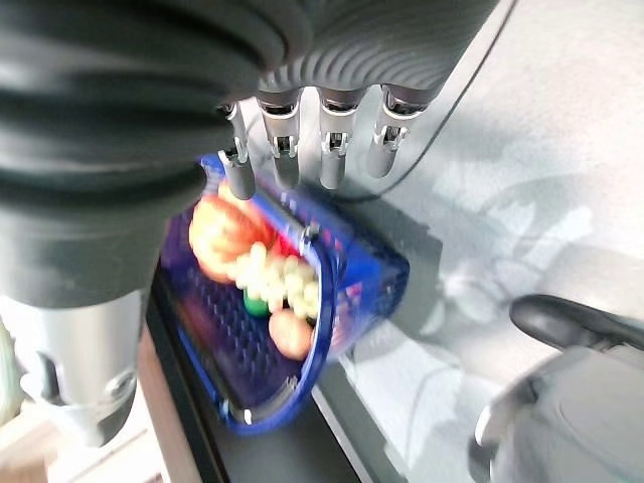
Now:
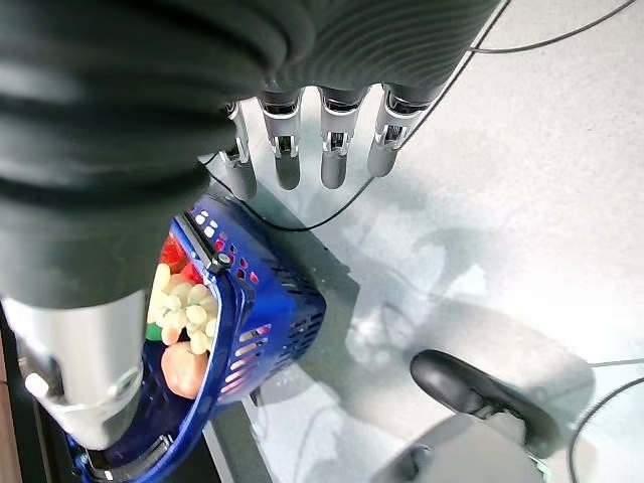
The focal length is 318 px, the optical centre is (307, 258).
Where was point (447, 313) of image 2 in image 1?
[546, 256]
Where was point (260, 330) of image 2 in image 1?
[349, 292]
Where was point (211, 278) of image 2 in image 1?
[306, 247]
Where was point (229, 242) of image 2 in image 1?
[311, 214]
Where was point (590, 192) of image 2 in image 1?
out of view
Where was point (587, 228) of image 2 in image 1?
out of view
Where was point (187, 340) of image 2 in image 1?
[288, 307]
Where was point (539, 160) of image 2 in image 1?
[634, 66]
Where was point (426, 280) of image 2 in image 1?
[516, 223]
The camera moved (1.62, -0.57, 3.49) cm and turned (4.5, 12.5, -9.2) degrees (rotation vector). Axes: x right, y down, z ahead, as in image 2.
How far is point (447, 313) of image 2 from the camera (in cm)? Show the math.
Match in image 1: (546, 256)
Lens distortion: small
Without the rotation = (546, 256) rotated by (-4.5, -12.5, 9.2) degrees = (449, 308)
Shift in y = 308 - 313 = -5 px, too small to triangulate
Depth ≈ 55.4 cm
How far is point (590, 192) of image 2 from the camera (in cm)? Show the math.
Match in image 1: out of view, so can't triangulate
Depth ≈ 48.7 cm
